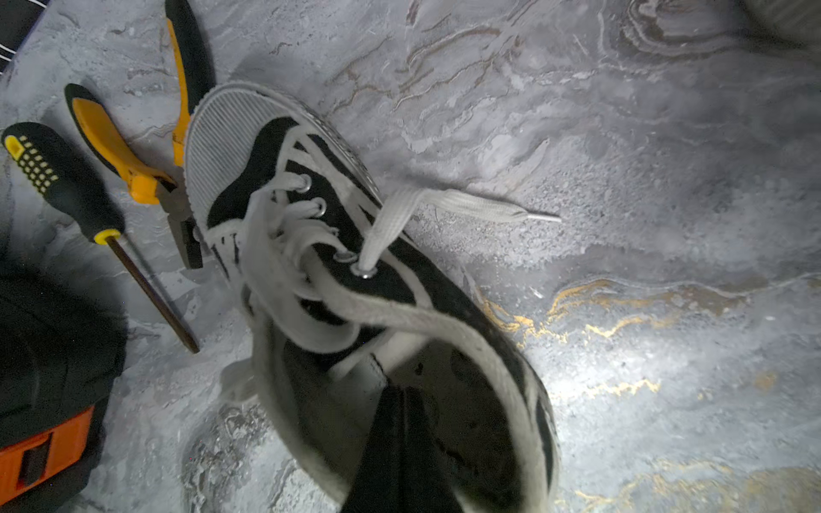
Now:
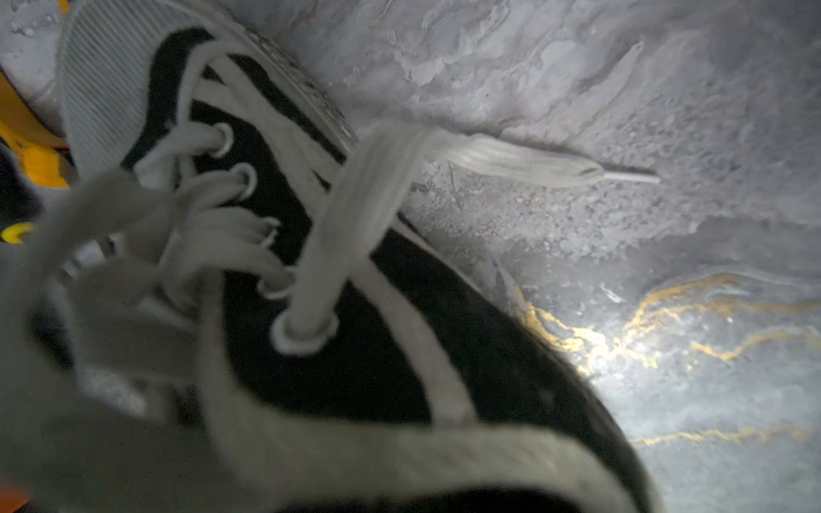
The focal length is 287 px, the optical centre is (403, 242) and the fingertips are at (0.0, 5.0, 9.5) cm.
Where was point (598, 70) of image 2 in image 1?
[524, 153]
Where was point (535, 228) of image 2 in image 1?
[488, 247]
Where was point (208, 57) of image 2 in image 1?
[297, 135]
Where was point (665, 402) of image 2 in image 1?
[572, 367]
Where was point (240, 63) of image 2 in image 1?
[314, 140]
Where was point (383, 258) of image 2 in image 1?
[394, 249]
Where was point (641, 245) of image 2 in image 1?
[553, 260]
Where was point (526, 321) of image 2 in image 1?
[482, 310]
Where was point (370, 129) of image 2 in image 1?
[383, 178]
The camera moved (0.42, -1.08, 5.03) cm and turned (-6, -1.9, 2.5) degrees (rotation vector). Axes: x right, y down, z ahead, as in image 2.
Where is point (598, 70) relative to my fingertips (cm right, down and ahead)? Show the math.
In image 1: (524, 153)
Lens distortion: small
With the camera's turn undone = (524, 153) rotated by (6, 1.9, -2.5) degrees = (536, 111)
Shift in x = 536 - 598 = -62 px
Pixels from centre = 536 - 403 = 133 px
Depth = (focal length · move right - pixels from centre · move ahead) / shift = (287 · 0.42 - 133 · 5.03) / (-62) = (120.54 - 668.99) / (-62) = -548.45 / (-62) = 8.8 cm
Right of the camera ≈ 6.0 cm
Down from the camera ≈ -5.0 cm
From the fingertips = (right, down, depth) - fingertips = (6.0, -5.0, 8.8) - (0.0, 5.0, 9.5) = (6.0, -10.0, -0.7) cm
Would the fingertips close on that exact spot? no
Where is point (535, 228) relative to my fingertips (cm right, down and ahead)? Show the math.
In image 1: (488, 247)
Lens distortion: small
With the camera's turn undone = (488, 247) rotated by (6, 1.9, -2.5) degrees = (498, 213)
Shift in x = 498 - 535 = -37 px
Pixels from centre = 498 - 403 = 95 px
Depth = (focal length · move right - pixels from centre · move ahead) / shift = (287 · 0.42 - 95 · 5.03) / (-37) = (120.54 - 477.85) / (-37) = -357.31 / (-37) = 9.7 cm
Right of the camera = (x - centre x) · depth / focal length = (535 - 403) · 9.7 / 287 = 4.5 cm
Down from the camera = (y - centre y) · depth / focal length = (228 - 242) · 9.7 / 287 = -0.5 cm
From the fingertips = (right, down, depth) - fingertips = (4.5, -0.5, 9.7) - (0.0, 5.0, 9.5) = (4.5, -5.5, 0.2) cm
Would the fingertips close on that exact spot? no
